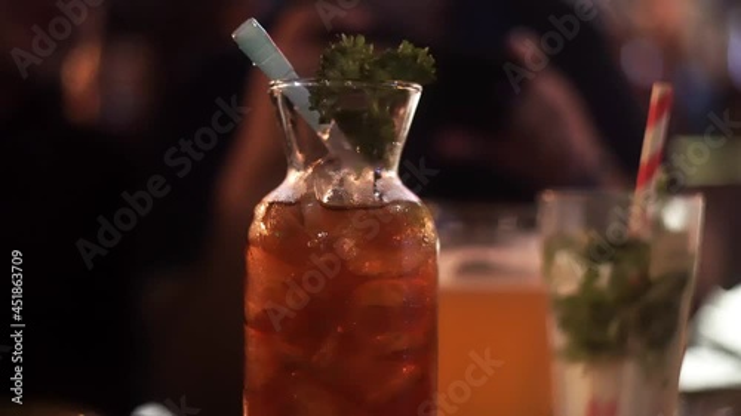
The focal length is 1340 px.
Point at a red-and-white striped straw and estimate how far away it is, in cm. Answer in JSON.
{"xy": [651, 154], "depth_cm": 60.7}
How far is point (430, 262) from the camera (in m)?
0.593
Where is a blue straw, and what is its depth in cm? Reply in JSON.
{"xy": [273, 64], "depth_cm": 59.2}
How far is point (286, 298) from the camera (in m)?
0.578
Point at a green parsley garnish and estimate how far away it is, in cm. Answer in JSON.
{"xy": [615, 301], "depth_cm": 59.7}
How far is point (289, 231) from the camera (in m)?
0.584
